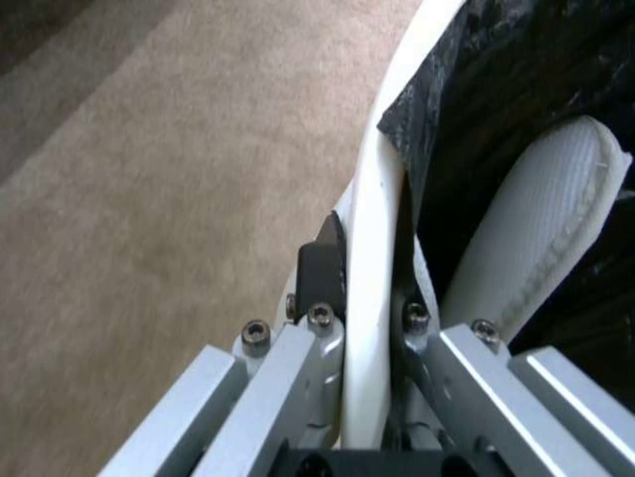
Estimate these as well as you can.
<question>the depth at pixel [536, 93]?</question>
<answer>roughly 0.161 m</answer>
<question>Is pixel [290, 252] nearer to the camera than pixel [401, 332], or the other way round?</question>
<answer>pixel [401, 332]</answer>
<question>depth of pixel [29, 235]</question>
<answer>roughly 0.442 m</answer>
